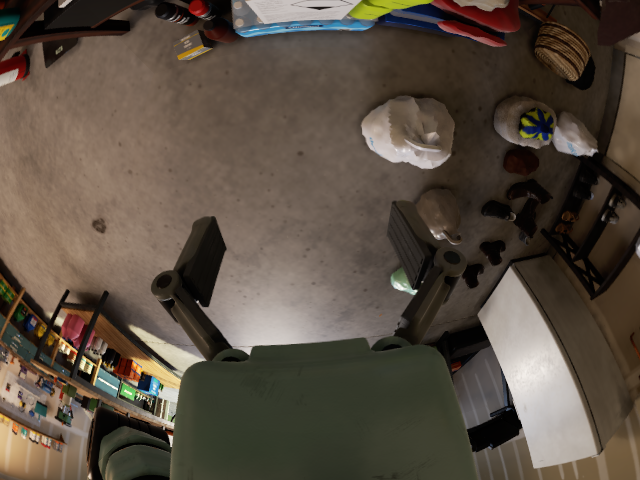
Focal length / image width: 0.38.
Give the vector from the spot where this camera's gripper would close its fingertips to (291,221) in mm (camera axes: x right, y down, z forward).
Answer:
(-141, -89, 1150)

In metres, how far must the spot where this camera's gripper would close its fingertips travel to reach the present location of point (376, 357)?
0.093

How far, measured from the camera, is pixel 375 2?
1.228ft

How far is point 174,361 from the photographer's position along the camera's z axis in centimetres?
252.4

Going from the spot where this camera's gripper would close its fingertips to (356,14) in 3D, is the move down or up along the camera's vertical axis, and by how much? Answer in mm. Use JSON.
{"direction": "up", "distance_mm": 640}

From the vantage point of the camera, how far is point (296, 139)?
3.288 ft

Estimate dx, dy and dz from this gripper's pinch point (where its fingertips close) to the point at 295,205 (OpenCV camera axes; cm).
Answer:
(-11.5, -16.5, 108.8)

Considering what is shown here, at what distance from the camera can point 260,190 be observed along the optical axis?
115.0cm

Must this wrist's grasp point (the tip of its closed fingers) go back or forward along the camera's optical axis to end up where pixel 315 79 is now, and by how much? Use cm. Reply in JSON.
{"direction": "forward", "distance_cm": 70.1}

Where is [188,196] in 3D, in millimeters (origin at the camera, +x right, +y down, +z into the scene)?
(-673, -223, 1122)

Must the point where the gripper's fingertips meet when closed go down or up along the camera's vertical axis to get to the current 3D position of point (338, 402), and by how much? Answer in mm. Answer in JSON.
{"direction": "down", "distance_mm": 44}

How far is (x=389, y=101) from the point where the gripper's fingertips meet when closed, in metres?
0.911

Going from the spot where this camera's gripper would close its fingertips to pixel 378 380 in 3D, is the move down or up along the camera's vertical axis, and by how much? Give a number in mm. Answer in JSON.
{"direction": "down", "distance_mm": 40}

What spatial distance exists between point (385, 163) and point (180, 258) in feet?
3.734

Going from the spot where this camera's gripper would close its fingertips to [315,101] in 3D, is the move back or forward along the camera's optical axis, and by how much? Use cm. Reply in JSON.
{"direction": "forward", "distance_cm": 76.3}

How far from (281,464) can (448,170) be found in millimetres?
1371

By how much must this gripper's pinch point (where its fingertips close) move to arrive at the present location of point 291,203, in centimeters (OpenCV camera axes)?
(-13.4, -17.4, 107.8)

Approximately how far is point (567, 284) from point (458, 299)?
1.142 m

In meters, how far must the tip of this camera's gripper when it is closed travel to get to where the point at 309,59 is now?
0.948

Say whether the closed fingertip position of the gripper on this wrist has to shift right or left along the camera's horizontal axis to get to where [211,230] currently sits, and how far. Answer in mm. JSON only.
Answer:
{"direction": "left", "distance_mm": 48}
